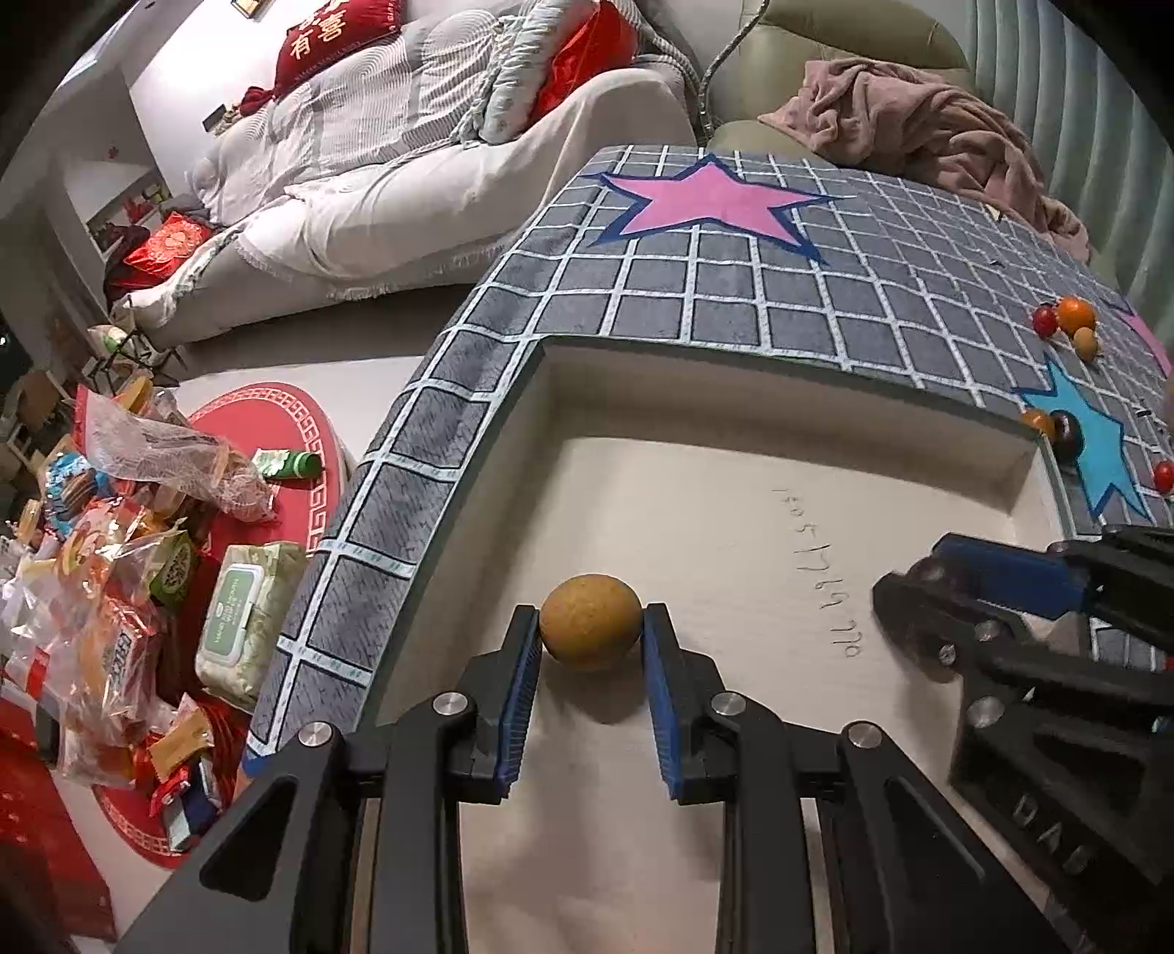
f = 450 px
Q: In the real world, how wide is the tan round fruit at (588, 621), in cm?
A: It measures about 2.6 cm.
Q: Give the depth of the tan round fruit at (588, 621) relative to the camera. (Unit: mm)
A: Maybe 108 mm.
